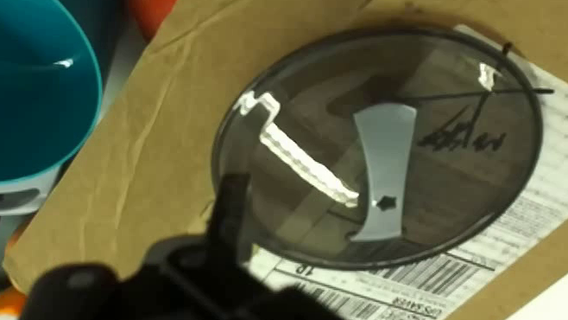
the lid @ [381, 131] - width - 11.5 centimeters
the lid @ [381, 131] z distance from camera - 20.9 centimeters
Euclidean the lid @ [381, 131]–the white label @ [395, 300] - 10.0 centimeters
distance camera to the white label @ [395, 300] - 27.4 centimeters
